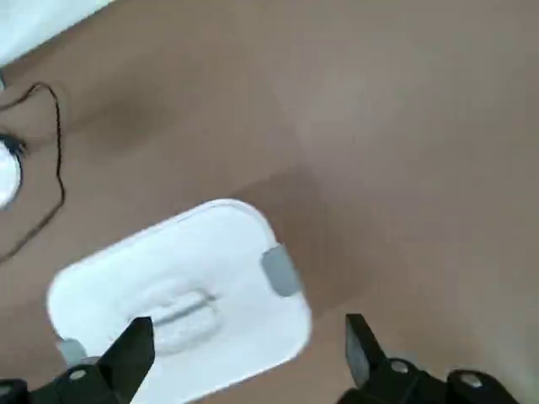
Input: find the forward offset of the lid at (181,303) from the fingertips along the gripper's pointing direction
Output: About 263 millimeters, forward only.
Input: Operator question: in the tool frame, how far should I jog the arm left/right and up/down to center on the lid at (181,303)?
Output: Move 110 millimeters left and 109 millimeters down.
